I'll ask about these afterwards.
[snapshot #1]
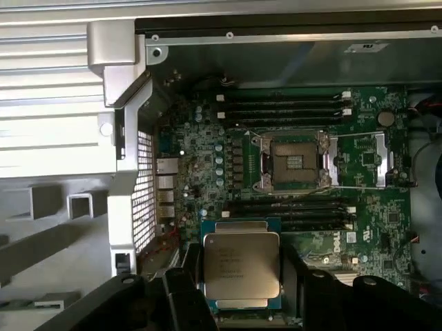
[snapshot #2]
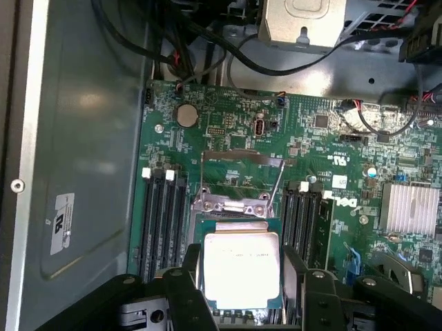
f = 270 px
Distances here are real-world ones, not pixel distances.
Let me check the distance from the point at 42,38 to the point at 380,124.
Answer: Just about 10.3 inches.
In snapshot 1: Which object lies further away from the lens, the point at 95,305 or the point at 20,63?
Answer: The point at 20,63 is further.
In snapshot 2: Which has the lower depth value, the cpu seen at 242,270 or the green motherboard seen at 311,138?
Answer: The cpu is closer.
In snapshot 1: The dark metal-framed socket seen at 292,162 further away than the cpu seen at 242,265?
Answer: Yes
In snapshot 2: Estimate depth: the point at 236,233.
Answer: The camera is 5.5 inches from the point at 236,233.
